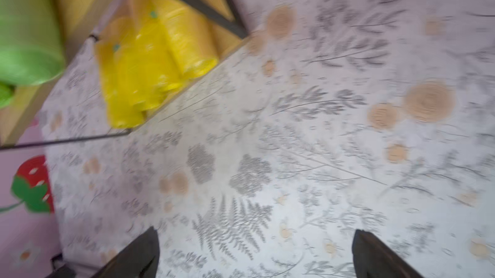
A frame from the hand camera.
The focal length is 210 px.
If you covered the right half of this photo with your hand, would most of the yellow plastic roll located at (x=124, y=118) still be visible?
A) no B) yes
B
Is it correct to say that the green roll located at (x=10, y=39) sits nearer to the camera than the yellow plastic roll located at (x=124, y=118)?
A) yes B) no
A
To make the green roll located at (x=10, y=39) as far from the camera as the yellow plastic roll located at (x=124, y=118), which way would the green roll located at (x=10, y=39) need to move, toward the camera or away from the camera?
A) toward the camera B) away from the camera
B
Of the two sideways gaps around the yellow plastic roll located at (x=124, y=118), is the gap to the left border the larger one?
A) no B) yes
A
